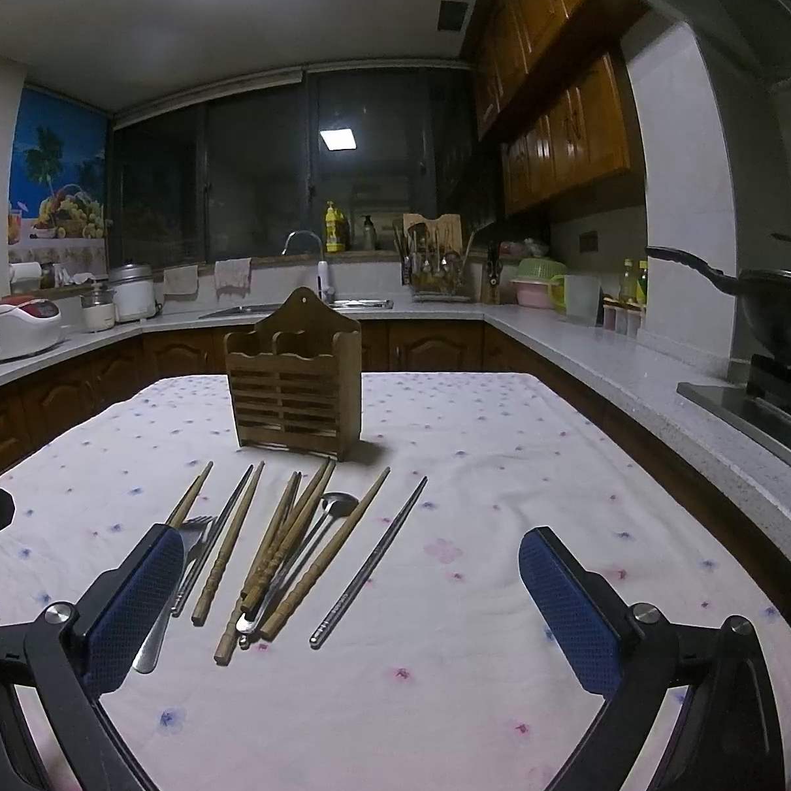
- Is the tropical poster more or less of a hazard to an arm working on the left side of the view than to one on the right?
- More.
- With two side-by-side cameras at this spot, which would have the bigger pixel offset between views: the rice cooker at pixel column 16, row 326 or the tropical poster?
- The rice cooker.
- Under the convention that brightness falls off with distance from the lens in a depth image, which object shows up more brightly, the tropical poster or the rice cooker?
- The rice cooker.
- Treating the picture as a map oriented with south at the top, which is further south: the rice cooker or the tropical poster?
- The tropical poster.
